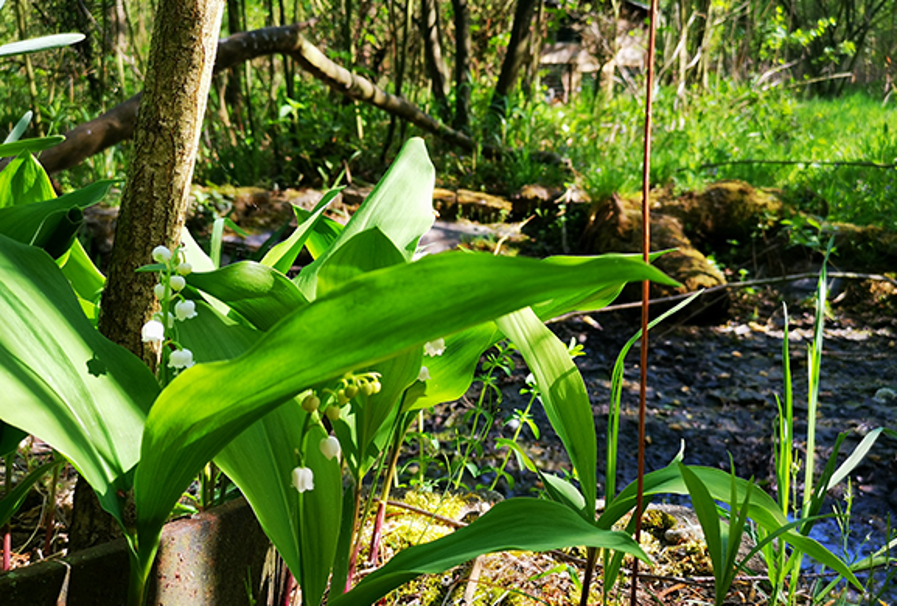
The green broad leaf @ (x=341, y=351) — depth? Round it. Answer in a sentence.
The green broad leaf @ (x=341, y=351) sits about 11 inches away.
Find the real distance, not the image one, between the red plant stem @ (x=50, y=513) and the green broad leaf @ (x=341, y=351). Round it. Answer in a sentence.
My estimate is 10 inches.
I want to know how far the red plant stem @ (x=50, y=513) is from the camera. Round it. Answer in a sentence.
It's roughly 18 inches from the lens.
